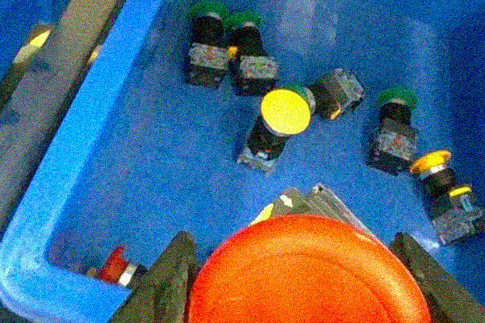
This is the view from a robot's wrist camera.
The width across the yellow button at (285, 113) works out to 4.2 centimeters.
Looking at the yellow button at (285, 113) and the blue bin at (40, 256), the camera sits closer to the blue bin.
